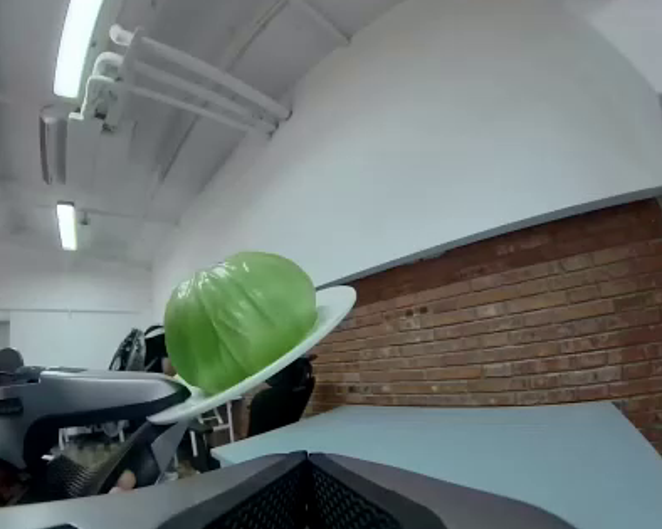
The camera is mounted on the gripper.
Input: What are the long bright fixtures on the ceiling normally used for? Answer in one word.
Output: Lighting
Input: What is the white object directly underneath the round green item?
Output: It is a white plate.
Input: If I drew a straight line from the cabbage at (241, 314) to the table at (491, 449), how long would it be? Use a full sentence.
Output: The estimated distance from the table at (491, 449) to the cabbage at (241, 314) is 0.73 meters.
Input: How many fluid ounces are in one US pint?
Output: 16 fluid ounces
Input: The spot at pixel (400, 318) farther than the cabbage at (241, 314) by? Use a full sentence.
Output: The depth gap between the cabbage at (241, 314) and the farther spot at pixel (400, 318) is 1.05 meters.
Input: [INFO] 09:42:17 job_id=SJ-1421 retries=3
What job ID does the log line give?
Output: SJ-1421
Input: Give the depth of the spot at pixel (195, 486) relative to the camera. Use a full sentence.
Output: In camera coordinates, the spot at pixel (195, 486) has a depth of 0.05 meters.
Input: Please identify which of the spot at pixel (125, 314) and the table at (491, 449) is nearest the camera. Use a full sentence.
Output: When the spot at pixel (125, 314) and the table at (491, 449) are compared by distance to the camera, the closer is the table at (491, 449).
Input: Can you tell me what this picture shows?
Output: A round green object that looks like a cabbage sits on a tilted white plate in a room with a pale table, a brick wall and ceiling lights.
